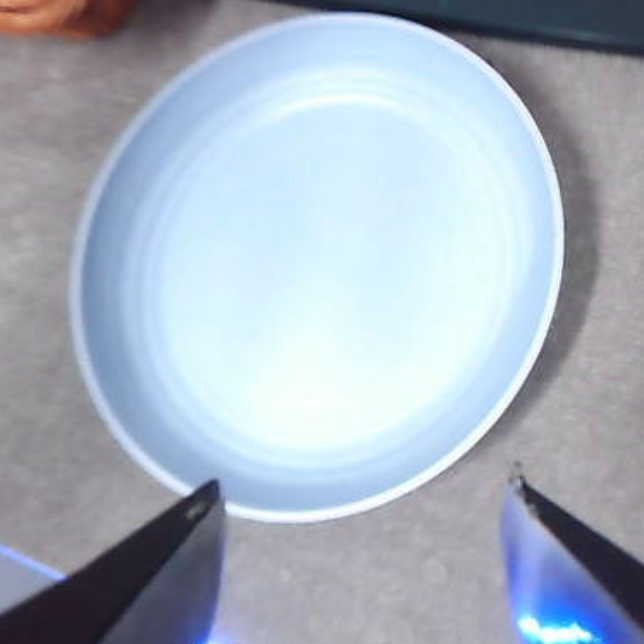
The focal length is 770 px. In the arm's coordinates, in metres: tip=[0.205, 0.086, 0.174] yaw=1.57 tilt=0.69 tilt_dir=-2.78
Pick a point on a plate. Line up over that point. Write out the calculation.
Plate: at (319, 257)
Spot straight below the gripper: (495, 553)
Gap right in the picture ≈ -0.066 m
Gap up in the picture ≈ 0.119 m
Picture right, in the arm's axes = (cos(yaw), sin(yaw)) = (cos(1.57), sin(1.57)) = (0.001, 1.000)
Picture up, in the arm's axes = (-sin(yaw), cos(yaw)) = (-1.000, 0.001)
Move = gap right × picture right + gap up × picture up = -0.066 × (0.001, 1.000) + 0.119 × (-1.000, 0.001) = (-0.119, -0.066) m
New position = tip + move = (0.205, 0.086) + (-0.119, -0.066) = (0.086, 0.020) m
Length of the move = √((-0.119)² + (-0.066)²) = 0.136 m
Lined up before the move (within 0.02 m)? 0.136 ≥ 0.02, so no
